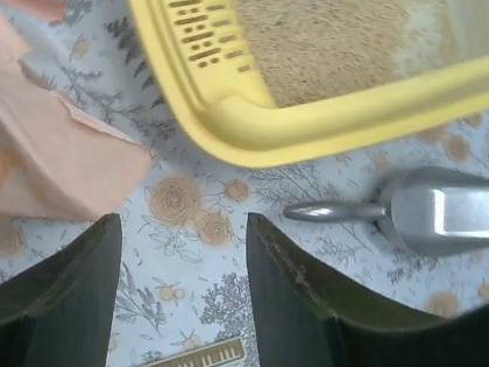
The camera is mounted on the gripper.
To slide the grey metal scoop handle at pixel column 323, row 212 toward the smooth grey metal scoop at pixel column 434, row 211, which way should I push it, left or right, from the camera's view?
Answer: right
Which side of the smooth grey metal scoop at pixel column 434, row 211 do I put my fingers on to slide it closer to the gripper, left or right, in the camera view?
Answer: right
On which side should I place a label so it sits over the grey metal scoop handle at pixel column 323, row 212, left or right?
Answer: right
